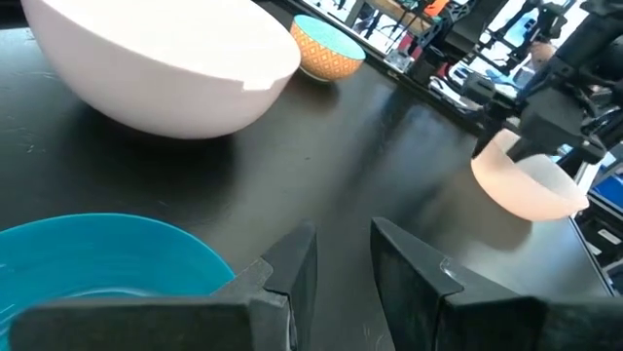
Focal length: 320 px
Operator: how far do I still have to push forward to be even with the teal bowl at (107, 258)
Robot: 4.3 cm.
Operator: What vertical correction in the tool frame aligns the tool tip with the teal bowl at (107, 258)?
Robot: That's 4.0 cm down, gripper frame.
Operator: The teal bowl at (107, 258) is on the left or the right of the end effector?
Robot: Left, I think.
